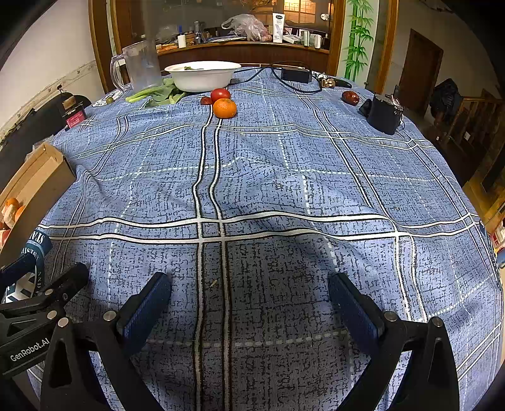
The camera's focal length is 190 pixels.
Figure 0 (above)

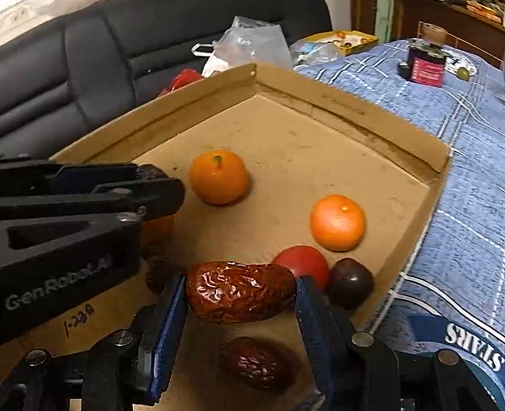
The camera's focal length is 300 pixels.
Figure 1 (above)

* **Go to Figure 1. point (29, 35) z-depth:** 661 mm
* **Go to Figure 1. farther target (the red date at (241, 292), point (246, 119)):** point (246, 119)
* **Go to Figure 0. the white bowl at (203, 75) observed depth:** 266 mm
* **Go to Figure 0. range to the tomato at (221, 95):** 257 mm
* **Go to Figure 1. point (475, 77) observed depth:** 382 mm
